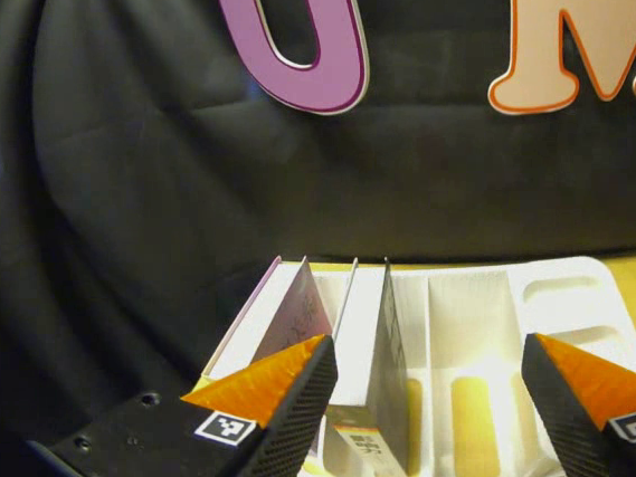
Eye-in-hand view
Which has the lower depth value, the spot at <587, 65> or the spot at <298, 238>?
Answer: spot at <587, 65>
what is distance of the spot at <570, 156> to the camera
(in metres)
Answer: 0.380
Say the depth of the spot at <278, 428>. (in metres)
Answer: 0.092
camera to the spot at <141, 215> distance pls
(in metres)
Answer: 0.565
Range to the spot at <610, 350>, in metres?
Answer: 0.215
What's the depth to the spot at <484, 248>, in metres?
Answer: 0.538
